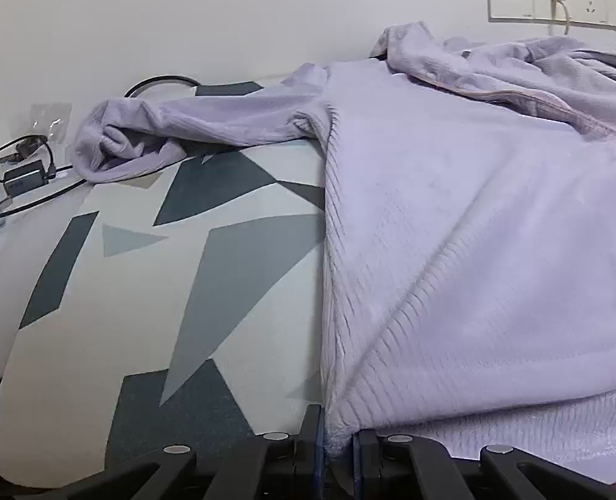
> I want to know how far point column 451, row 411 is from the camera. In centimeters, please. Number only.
14.2
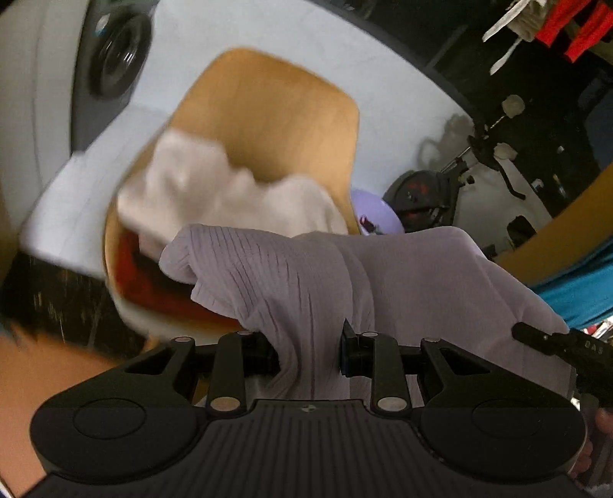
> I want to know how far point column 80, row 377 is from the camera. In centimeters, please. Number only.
57.9
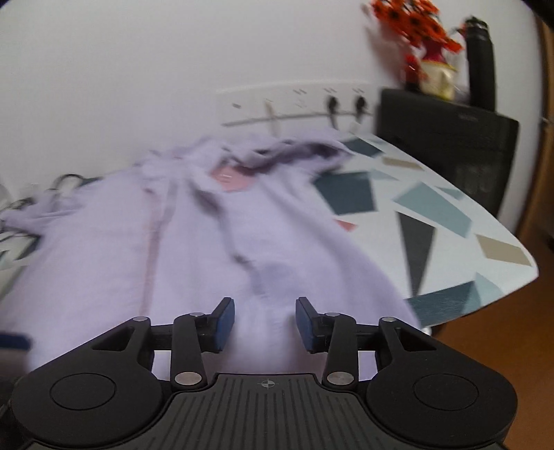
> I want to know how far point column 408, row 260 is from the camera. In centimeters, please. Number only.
24.5
